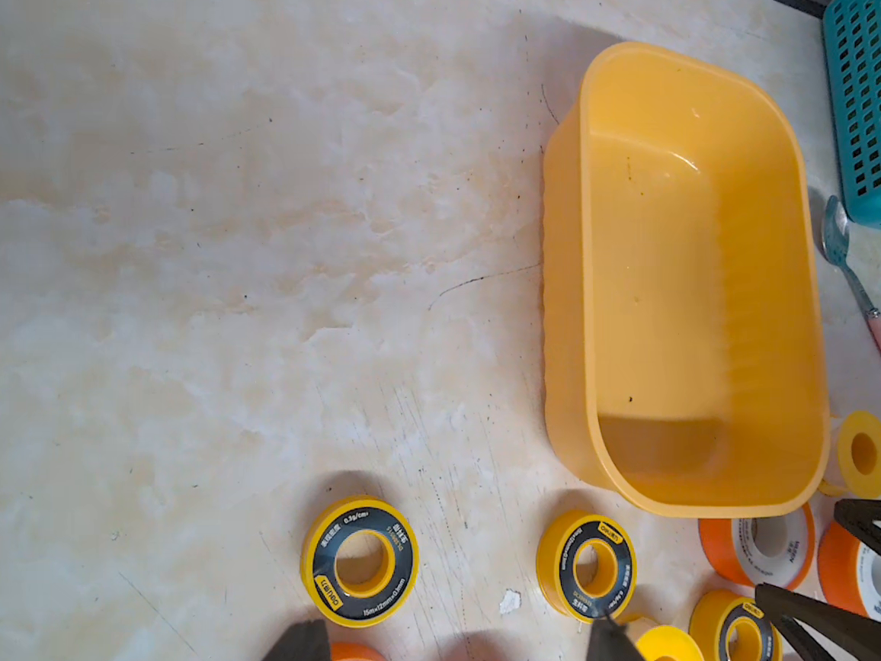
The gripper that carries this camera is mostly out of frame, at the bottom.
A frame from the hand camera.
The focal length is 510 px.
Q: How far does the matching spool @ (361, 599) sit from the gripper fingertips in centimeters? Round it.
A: around 15 centimeters
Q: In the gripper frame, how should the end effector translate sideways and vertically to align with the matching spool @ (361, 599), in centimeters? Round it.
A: left 4 centimeters, down 11 centimeters
